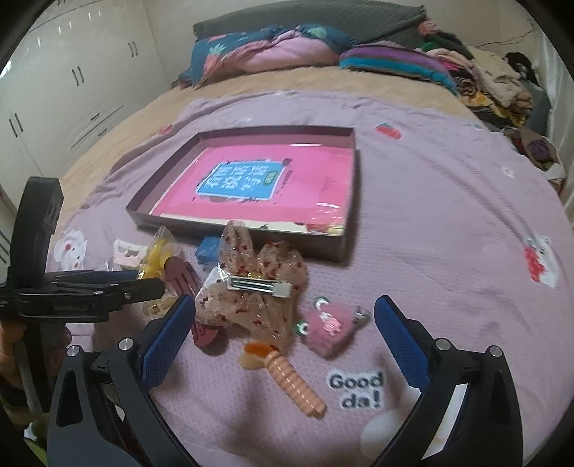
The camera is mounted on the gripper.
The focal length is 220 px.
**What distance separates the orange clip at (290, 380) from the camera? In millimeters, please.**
139 mm

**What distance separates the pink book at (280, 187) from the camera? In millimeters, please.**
286 mm

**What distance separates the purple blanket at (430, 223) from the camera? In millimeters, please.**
215 mm

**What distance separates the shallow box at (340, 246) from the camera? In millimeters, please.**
191 mm

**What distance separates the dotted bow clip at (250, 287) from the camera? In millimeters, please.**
159 mm

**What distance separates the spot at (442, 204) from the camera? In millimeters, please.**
228 mm

